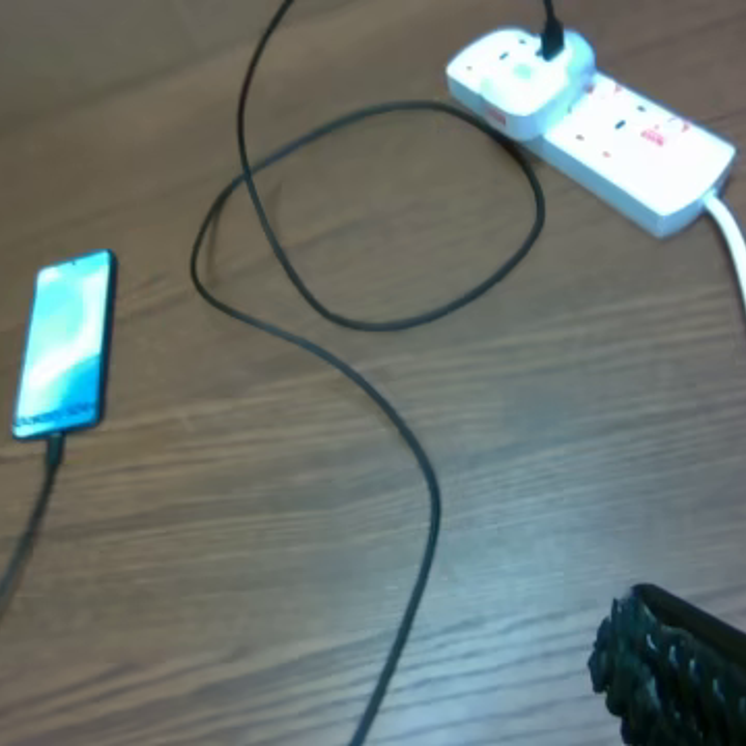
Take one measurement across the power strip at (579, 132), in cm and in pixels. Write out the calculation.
Real span ≈ 6.8 cm
Edge pixels: (556, 167), (615, 81)
Apparent span = √((615 - 556)² + (167 - 81)²) = 104 px
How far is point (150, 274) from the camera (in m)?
0.537
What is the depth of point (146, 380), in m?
0.488
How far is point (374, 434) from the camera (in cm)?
40.9
